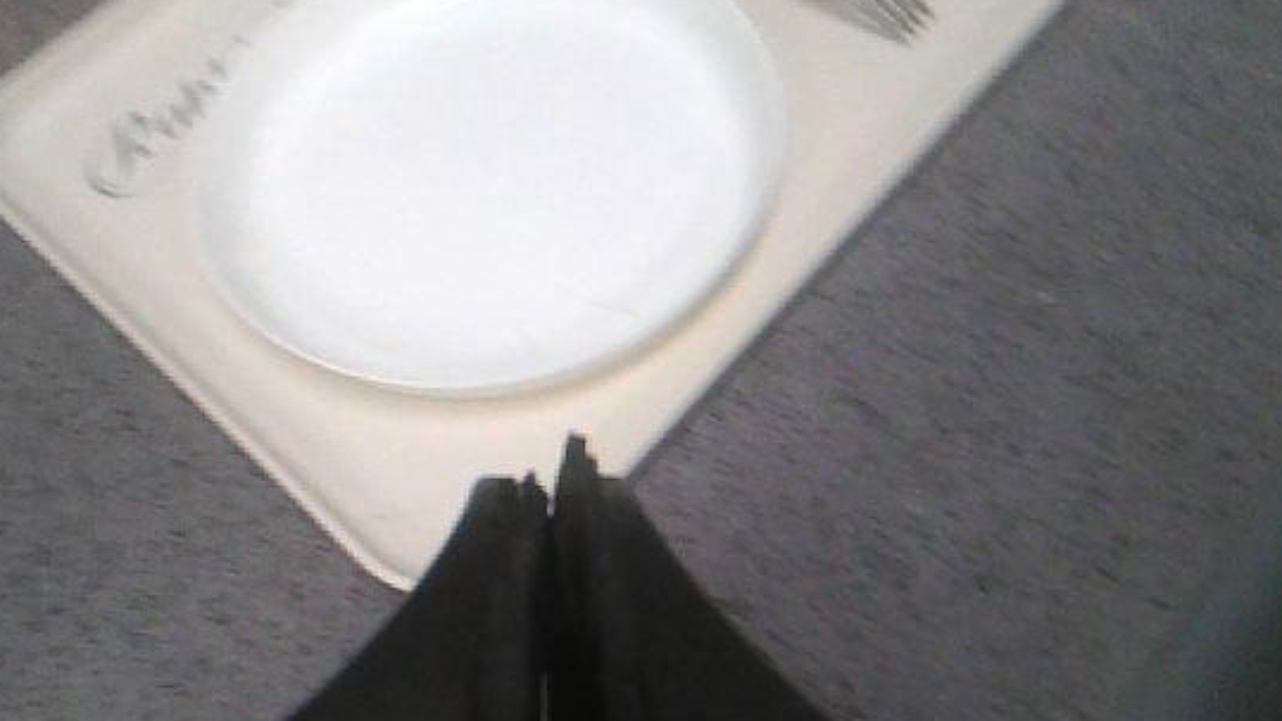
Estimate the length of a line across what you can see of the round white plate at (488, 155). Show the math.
Physical size ~ 18.0 cm
Opposite edges: (199, 232), (778, 87)
Apparent size = sqrt((778 - 199)**2 + (232 - 87)**2) = 597 px
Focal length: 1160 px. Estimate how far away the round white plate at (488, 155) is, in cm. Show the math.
Distance = focal length * physical size / apparent size = 1160 * 18.0 / 597 = 35.0 cm
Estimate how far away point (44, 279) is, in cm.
37.5
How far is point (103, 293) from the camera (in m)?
0.356
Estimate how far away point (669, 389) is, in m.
0.315
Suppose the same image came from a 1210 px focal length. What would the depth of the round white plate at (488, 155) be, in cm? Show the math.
Distance = focal length * physical size / apparent size = 1210 * 18.0 / 597 = 36.5 cm
